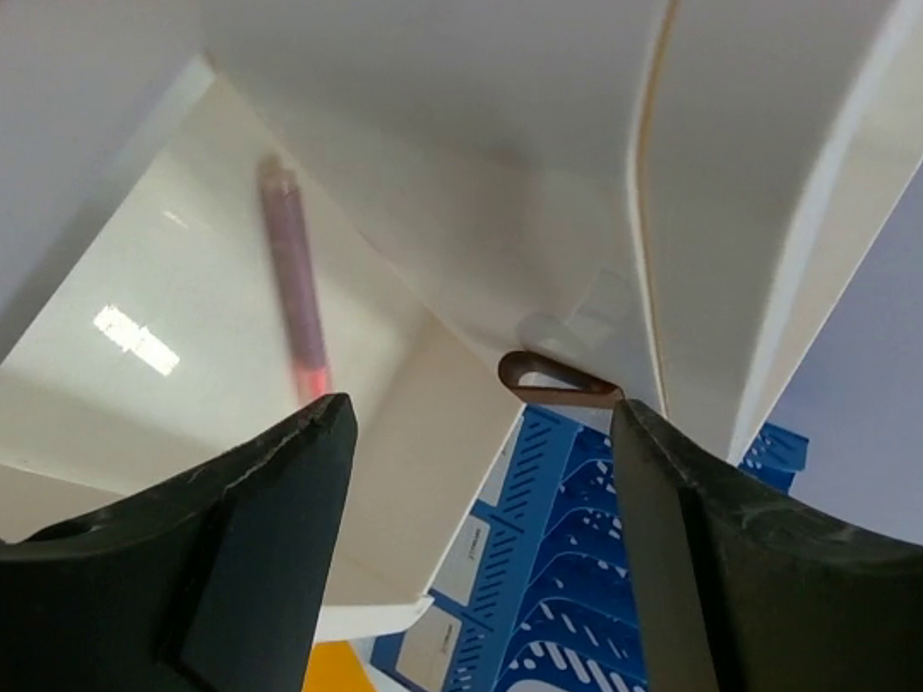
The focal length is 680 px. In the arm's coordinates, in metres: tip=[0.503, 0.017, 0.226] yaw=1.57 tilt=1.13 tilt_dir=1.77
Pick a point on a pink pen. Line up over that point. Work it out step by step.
Pink pen: pixel (279, 190)
Going straight down, the gripper lands at: (118, 277)
Error right in the image ~ 0.055 m
Error up in the image ~ 0.004 m
Image right, in the arm's axes = (cos(yaw), sin(yaw)) = (cos(1.57), sin(1.57)) = (0.001, 1.000)
Image up, in the arm's axes = (-sin(yaw), cos(yaw)) = (-1.000, 0.001)
Move = error right * image right + error up * image up = 0.055 * (0.001, 1.000) + 0.004 * (-1.000, 0.001) = (-0.004, 0.055) m
Target = tip + move = (0.503, 0.017) + (-0.004, 0.055) = (0.499, 0.072) m
Length of the move = sqrt((-0.004)**2 + 0.055**2) = 0.055 m
Lined up to begin with (within 0.02 m)? 0.055 >= 0.02, so no
